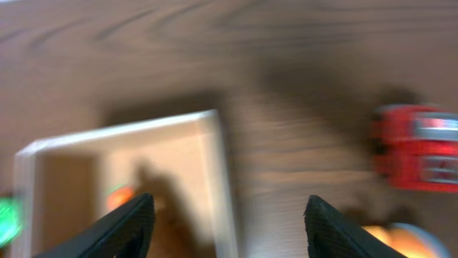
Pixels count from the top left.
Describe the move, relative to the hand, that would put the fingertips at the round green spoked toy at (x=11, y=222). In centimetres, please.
left: 27.4; down: 15.9; forward: 14.2
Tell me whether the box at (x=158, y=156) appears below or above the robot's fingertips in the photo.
above
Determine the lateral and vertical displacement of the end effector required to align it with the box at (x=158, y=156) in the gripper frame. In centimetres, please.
left: 9.4; down: 9.4
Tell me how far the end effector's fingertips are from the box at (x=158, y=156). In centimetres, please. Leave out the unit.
23.7
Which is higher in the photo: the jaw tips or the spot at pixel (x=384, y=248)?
the jaw tips
